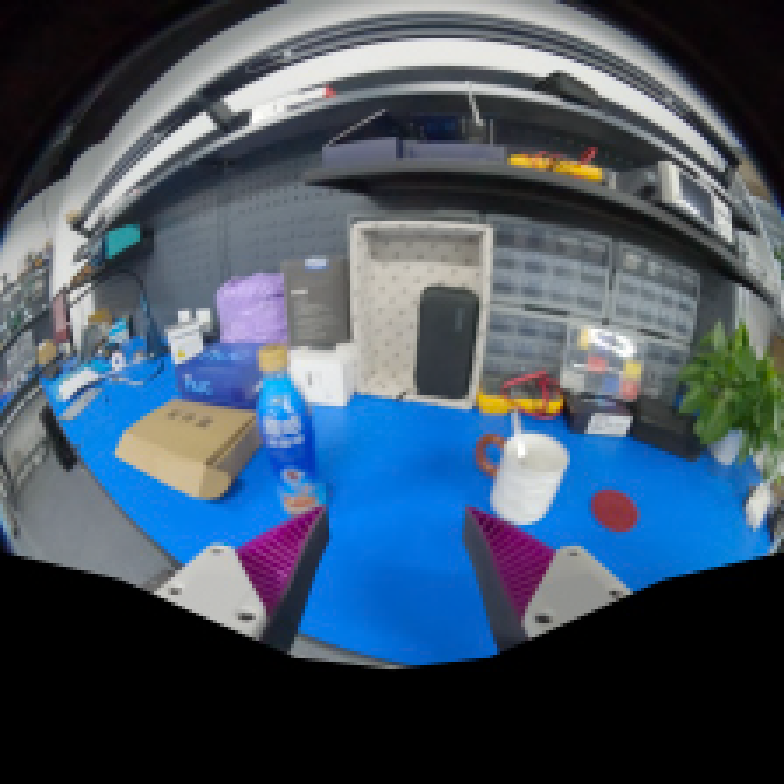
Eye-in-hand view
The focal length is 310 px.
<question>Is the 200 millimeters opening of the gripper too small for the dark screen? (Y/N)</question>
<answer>N</answer>
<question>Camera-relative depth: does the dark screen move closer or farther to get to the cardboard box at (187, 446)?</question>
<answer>closer</answer>
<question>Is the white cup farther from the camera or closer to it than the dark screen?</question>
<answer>closer</answer>
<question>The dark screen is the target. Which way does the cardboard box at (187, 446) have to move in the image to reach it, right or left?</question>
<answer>right</answer>
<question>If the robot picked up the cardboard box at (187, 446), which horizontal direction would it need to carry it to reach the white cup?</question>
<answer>right</answer>
